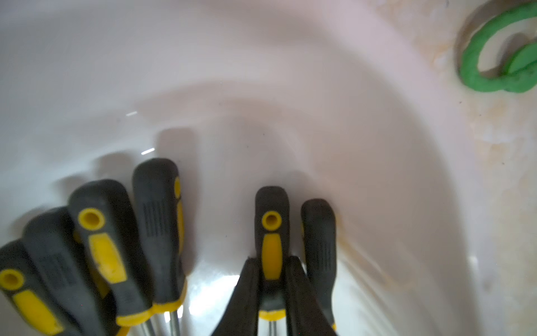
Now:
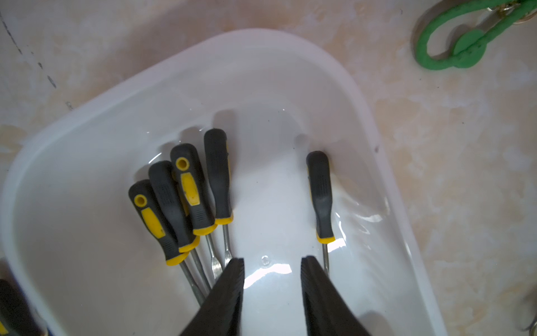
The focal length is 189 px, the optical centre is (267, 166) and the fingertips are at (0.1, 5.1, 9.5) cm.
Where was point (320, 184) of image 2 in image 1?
[320, 252]
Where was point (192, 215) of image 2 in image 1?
[115, 295]
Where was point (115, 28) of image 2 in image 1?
out of view
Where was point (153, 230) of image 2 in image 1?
[40, 324]
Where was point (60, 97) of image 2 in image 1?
out of view
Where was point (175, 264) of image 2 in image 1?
out of view
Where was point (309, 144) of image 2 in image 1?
[307, 186]
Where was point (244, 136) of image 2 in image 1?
[210, 167]
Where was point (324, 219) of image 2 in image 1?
[324, 300]
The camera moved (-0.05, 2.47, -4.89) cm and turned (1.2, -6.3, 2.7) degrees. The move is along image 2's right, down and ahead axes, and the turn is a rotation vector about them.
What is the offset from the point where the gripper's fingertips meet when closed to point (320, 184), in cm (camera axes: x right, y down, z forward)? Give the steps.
Same point in image 1: (320, 252)
Lens distortion: small
With the camera's turn undone = (320, 252) rotated by (-1.2, 6.3, -2.7) degrees = (348, 257)
Shift in y = 257 − 184 = 73 px
Pixels from centre = 257 − 166 = 91 px
Depth = (focal length × move down − pixels from centre × move ahead) ÷ shift = (189 × 2.47 − 91 × (-4.89)) ÷ 73 = (466.83 − (-444.99)) ÷ 73 = 911.82 ÷ 73 = 12.5 cm
Right of the camera = (x − centre x) × depth ÷ focal length = (320 − 267) × 12.5 ÷ 189 = 3.5 cm
Down from the camera = (y − centre y) × depth ÷ focal length = (184 − 166) × 12.5 ÷ 189 = 1.2 cm
From the fingertips = (right, down, depth) − fingertips = (3.5, 1.2, 12.5) − (0.1, 5.1, 9.5) = (3.4, -3.9, 3.0) cm
Would closing now pinch that exact spot? no
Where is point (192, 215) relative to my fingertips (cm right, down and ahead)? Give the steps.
Same point in image 1: (115, 295)
Lens distortion: small
With the camera's turn undone = (115, 295) rotated by (-1.2, 6.3, -2.7) degrees = (150, 297)
Shift in y = 297 − 215 = 82 px
Pixels from centre = 297 − 166 = 131 px
Depth = (focal length × move down − pixels from centre × move ahead) ÷ shift = (189 × 2.47 − 131 × (-4.89)) ÷ 82 = (466.83 − (-640.59)) ÷ 82 = 1107.42 ÷ 82 = 13.5 cm
Right of the camera ≈ -5.4 cm
Down from the camera ≈ 3.3 cm
From the fingertips = (right, down, depth) − fingertips = (-5.4, 3.3, 13.5) − (0.1, 5.1, 9.5) = (-5.5, -1.8, 4.0) cm
Would closing now pinch that exact spot? no
